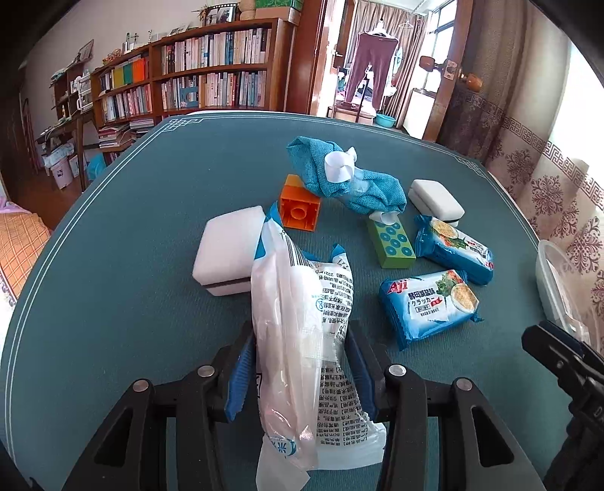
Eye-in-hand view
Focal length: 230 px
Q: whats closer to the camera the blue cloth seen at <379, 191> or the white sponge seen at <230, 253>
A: Going with the white sponge.
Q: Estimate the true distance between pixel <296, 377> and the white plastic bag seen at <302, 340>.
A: 16 millimetres
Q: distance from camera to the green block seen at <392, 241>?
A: It's roughly 185 millimetres from the lens.
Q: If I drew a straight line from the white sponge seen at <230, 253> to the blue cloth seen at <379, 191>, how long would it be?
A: I'd say 128 millimetres.
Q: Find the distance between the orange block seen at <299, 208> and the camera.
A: 185 millimetres.
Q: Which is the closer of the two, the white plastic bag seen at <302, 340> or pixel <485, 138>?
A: Closer: the white plastic bag seen at <302, 340>
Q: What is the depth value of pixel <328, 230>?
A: It's 205 millimetres away.
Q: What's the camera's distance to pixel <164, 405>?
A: Its depth is about 60 millimetres.
